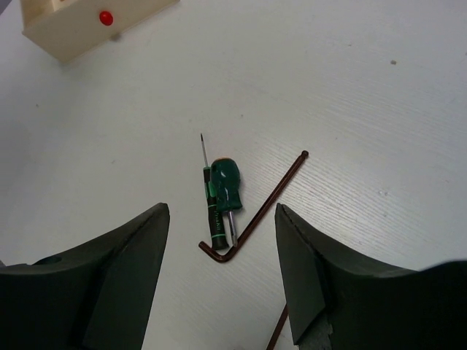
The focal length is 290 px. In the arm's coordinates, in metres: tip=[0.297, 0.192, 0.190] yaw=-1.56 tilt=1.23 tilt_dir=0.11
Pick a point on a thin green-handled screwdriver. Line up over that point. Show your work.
Thin green-handled screwdriver: at (214, 218)
Where the gripper would land: (270, 245)
Gap right in the image ~ -0.059 m
Gap up in the image ~ 0.030 m
Image right, in the arm's axes = (cos(yaw), sin(yaw)) = (cos(-1.56), sin(-1.56)) = (0.011, -1.000)
Image up, in the arm's axes = (-sin(yaw), cos(yaw)) = (1.000, 0.011)
Move = gap right * image right + gap up * image up = -0.059 * (0.011, -1.000) + 0.030 * (1.000, 0.011) = (0.029, 0.059) m
Target = tip + move = (0.297, 0.192) + (0.029, 0.059) = (0.326, 0.251) m
Length of the move = sqrt(0.029**2 + 0.059**2) = 0.066 m
Already lined up (within 0.02 m)? 0.066 >= 0.02, so no
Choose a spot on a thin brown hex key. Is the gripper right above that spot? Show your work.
Thin brown hex key: at (292, 170)
Where the gripper would land: (270, 245)
Gap right in the image ~ 0.029 m
Gap up in the image ~ 0.080 m
Image right, in the arm's axes = (cos(yaw), sin(yaw)) = (cos(-1.56), sin(-1.56)) = (0.011, -1.000)
Image up, in the arm's axes = (-sin(yaw), cos(yaw)) = (1.000, 0.011)
Move = gap right * image right + gap up * image up = 0.029 * (0.011, -1.000) + 0.080 * (1.000, 0.011) = (0.080, -0.028) m
Target = tip + move = (0.297, 0.192) + (0.080, -0.028) = (0.377, 0.164) m
Length of the move = sqrt(0.080**2 + (-0.028)**2) = 0.085 m
Lined up (within 0.02 m)? 0.085 >= 0.02, so no
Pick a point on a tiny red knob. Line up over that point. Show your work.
Tiny red knob: at (106, 17)
Where the gripper would land: (270, 245)
Gap right in the image ~ -0.229 m
Gap up in the image ~ 0.335 m
Image right, in the arm's axes = (cos(yaw), sin(yaw)) = (cos(-1.56), sin(-1.56)) = (0.011, -1.000)
Image up, in the arm's axes = (-sin(yaw), cos(yaw)) = (1.000, 0.011)
Move = gap right * image right + gap up * image up = -0.229 * (0.011, -1.000) + 0.335 * (1.000, 0.011) = (0.332, 0.233) m
Target = tip + move = (0.297, 0.192) + (0.332, 0.233) = (0.629, 0.425) m
Length of the move = sqrt(0.332**2 + 0.233**2) = 0.406 m
Already lined up (within 0.02 m)? 0.406 >= 0.02, so no
